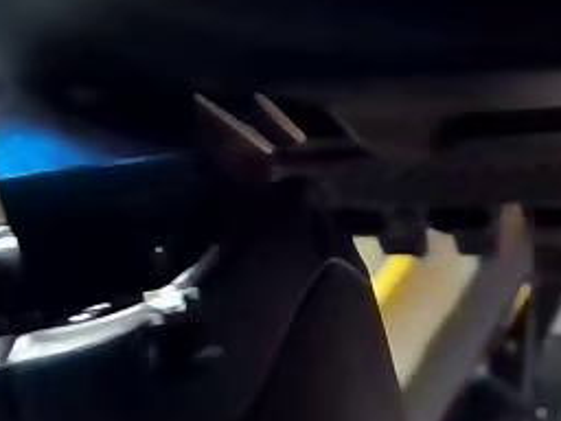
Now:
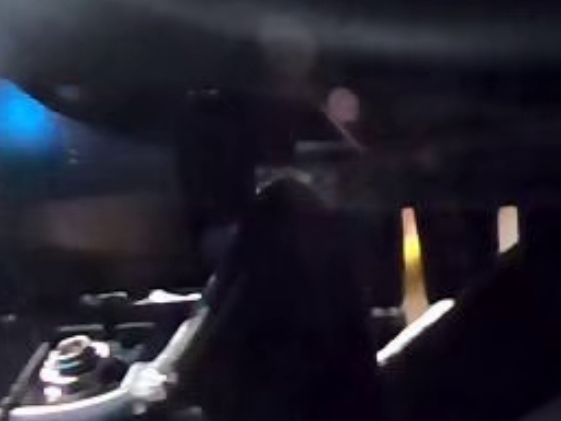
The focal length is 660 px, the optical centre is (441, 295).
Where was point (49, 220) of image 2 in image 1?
moved
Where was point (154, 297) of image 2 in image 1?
moved
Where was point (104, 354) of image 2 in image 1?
moved
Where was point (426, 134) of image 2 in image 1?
moved
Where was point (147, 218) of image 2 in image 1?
moved
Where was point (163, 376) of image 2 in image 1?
moved
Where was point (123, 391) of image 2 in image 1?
moved
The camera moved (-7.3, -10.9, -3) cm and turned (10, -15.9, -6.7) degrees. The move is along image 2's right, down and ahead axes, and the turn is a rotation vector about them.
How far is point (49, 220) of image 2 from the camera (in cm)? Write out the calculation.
In image 1: it moved, so can't triangulate
Estimated depth ≈ 6.2 cm
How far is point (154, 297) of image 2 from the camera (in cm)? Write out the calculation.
In image 1: it moved, so can't triangulate
Estimated depth ≈ 6.1 cm
